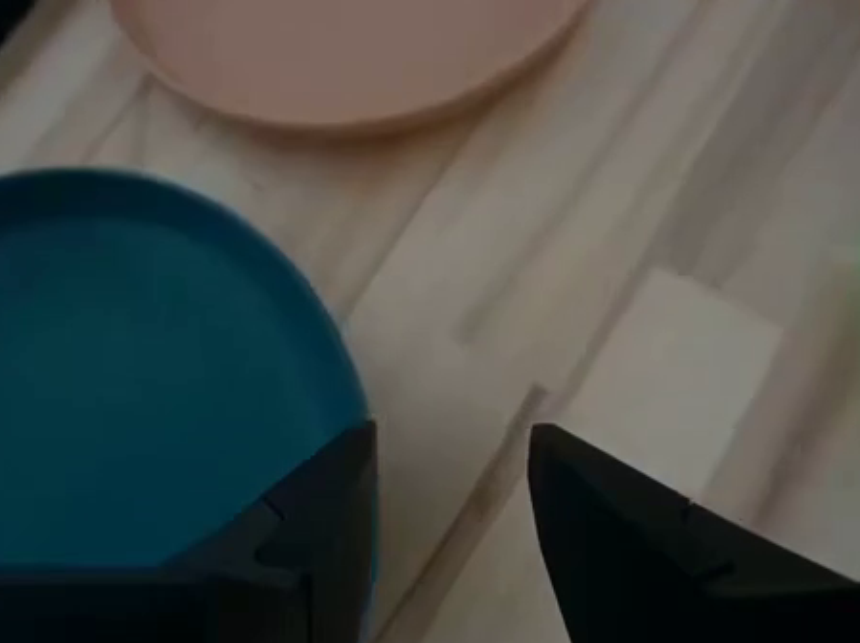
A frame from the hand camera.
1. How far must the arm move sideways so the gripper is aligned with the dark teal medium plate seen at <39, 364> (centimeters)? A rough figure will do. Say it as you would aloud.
left by thirteen centimetres
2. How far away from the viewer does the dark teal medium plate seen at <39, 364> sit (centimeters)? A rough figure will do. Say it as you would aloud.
nineteen centimetres
